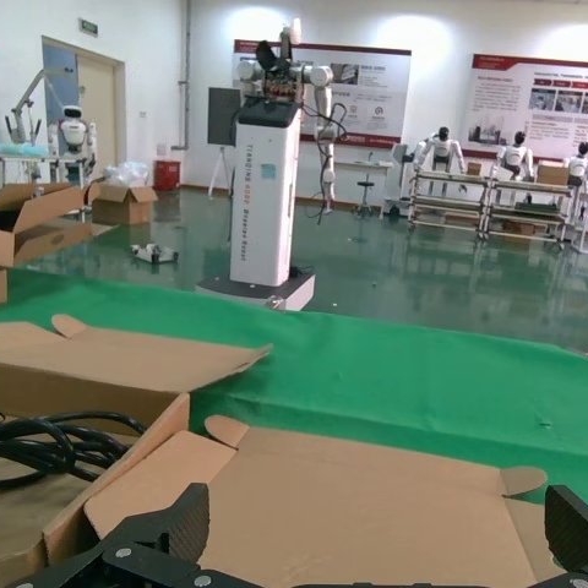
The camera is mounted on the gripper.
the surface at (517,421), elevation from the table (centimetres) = 0.0
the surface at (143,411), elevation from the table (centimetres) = 3.0
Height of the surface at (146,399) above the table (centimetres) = 4.2
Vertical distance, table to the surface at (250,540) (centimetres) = 2.0
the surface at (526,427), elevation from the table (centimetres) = 0.0
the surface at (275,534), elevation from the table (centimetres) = 1.6
